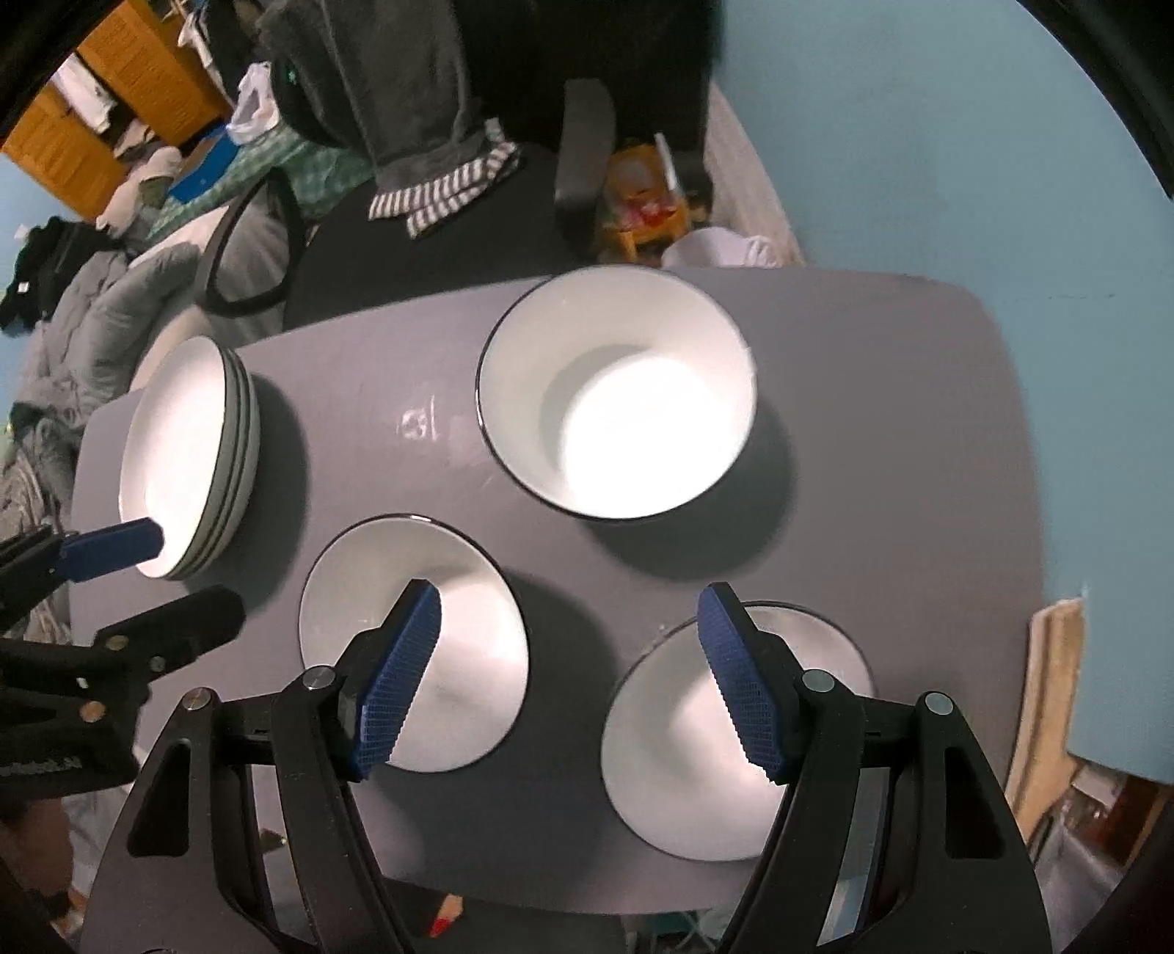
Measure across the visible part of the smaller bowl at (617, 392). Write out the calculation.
Real size ≈ 11.4 cm
Edge pixels: (616, 266), (616, 519)
Size in pixels = 519 - 266 = 253 px
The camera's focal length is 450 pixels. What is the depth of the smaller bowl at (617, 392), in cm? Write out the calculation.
Distance = focal length · real size / size in pixels = 450 · 11.4 / 253 = 20.3 cm
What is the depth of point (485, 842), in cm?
19.1
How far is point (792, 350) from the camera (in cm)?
22.1
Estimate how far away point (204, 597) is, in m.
0.09
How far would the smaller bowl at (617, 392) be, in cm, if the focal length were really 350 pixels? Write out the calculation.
Distance = focal length · real size / size in pixels = 350 · 11.4 / 253 = 15.8 cm
